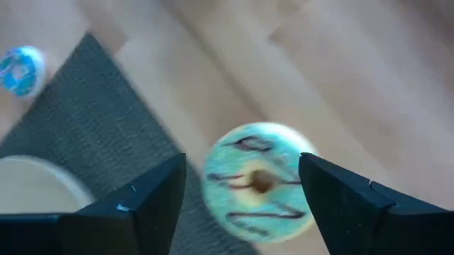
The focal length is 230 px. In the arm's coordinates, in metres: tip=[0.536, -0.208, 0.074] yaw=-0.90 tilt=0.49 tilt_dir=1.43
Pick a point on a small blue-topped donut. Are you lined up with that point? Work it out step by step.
Small blue-topped donut: at (23, 64)
Going straight down, the gripper lands at: (264, 155)
Error right in the picture ≈ -0.244 m
Error up in the picture ≈ 0.080 m
Picture right, in the arm's axes = (cos(yaw), sin(yaw)) = (cos(-0.90), sin(-0.90)) = (0.622, -0.783)
Picture up, in the arm's axes = (-sin(yaw), cos(yaw)) = (0.783, 0.622)
Move = error right × picture right + error up × picture up = -0.244 × (0.622, -0.783) + 0.080 × (0.783, 0.622) = (-0.089, 0.241) m
New position = tip + move = (0.536, -0.208) + (-0.089, 0.241) = (0.447, 0.033) m
Distance to move = √((-0.089)² + 0.241²) = 0.257 m
Lined up (within 0.02 m)? 0.257 ≥ 0.02, so no
